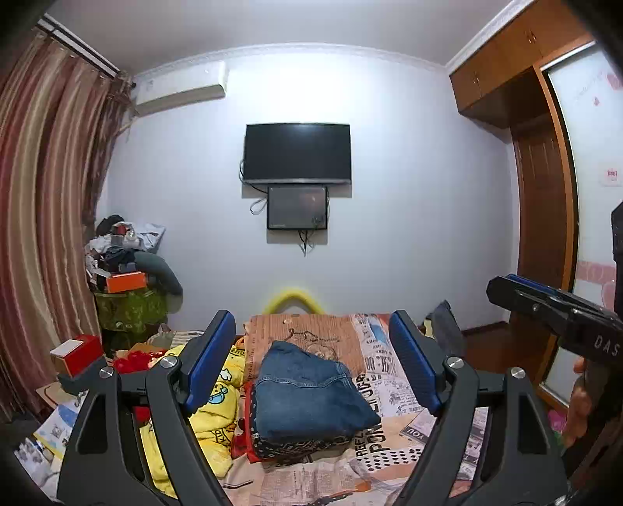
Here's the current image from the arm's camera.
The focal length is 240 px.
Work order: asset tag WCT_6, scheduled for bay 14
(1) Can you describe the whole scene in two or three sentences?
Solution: A gripper reaches over a bed with a print-patterned cover, where folded denim and a crumpled yellow garment lie. Behind it is a pale wall with a dark screen and a smaller dark panel below, plus an air conditioner up high. Striped curtains and a pile of clothes are on the left, and wooden cupboards and a doorway are on the right.
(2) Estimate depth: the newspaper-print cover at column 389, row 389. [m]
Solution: approximately 0.55 metres
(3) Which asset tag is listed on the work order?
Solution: The asset tag listed is WCT_6.
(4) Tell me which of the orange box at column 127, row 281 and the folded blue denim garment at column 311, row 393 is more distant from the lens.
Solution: the orange box
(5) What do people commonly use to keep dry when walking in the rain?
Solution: An umbrella or raincoat
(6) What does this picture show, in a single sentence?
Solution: It shows a bedroom with clothes laid on a bed, seen between the black and blue jaws of a gripper.
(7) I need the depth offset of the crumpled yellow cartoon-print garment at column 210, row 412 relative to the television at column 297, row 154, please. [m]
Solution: approximately -1.07 metres
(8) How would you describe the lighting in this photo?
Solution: Bright and fairly even
